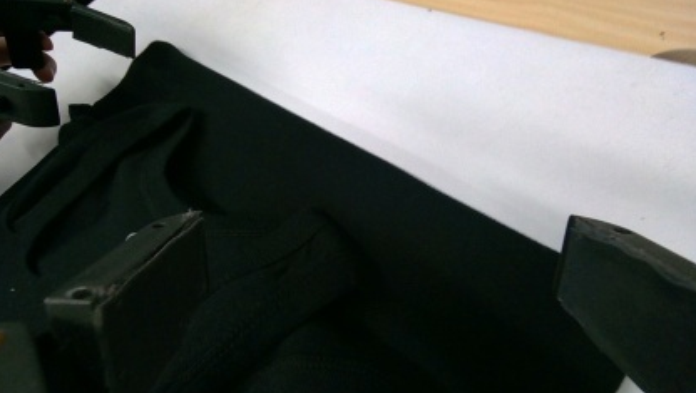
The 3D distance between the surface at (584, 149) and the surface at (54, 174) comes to 30 centimeters.
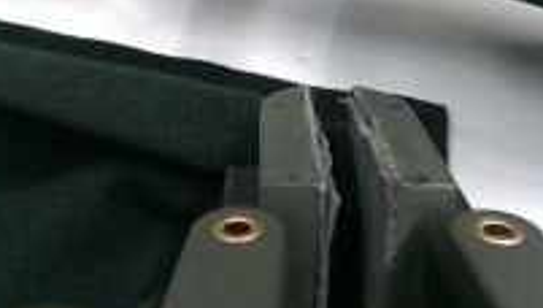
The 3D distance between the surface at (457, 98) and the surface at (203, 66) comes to 9 centimeters.
